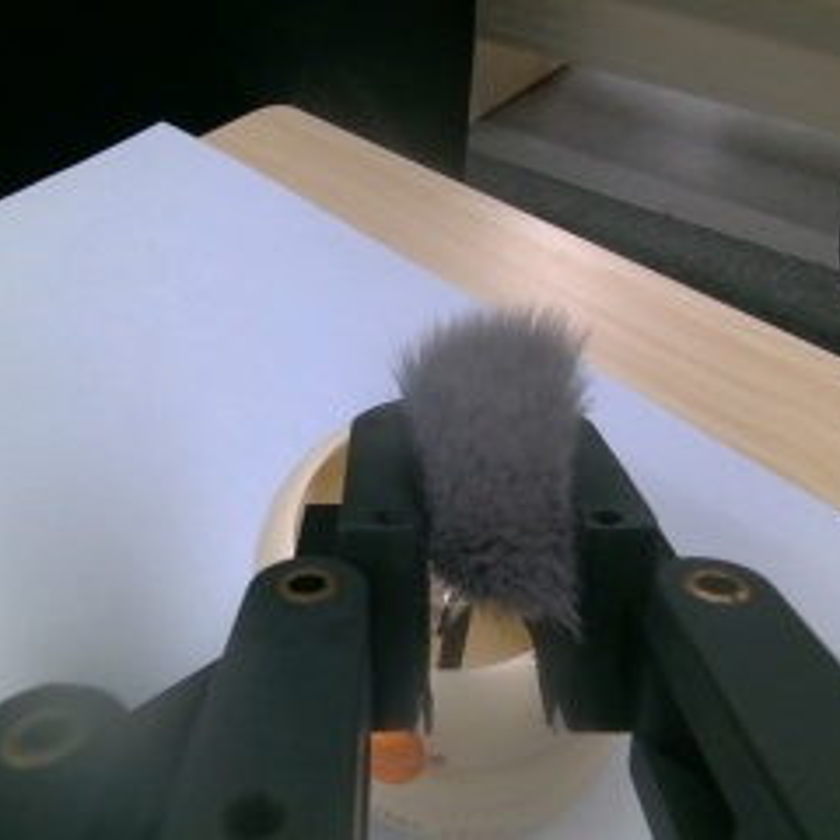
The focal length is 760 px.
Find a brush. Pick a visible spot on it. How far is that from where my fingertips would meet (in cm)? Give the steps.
Where the fingertips would meet: at (457, 462), depth ≈ 11.2 cm
Brush: at (474, 425), depth ≈ 8.5 cm
Forward = object depth − fingertip depth = 8.5 − 11.2 = -2.7 cm
Right of the fingertips ≈ 0.0 cm
Down from the fingertips ≈ -0.6 cm
Total distance = √(forward² + right² + down²) = √((-2.7)² + 0.0² + (-0.6)²) = 2.8 cm
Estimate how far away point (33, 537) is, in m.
0.320
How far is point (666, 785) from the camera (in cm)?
7.0
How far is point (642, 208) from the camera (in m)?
1.619
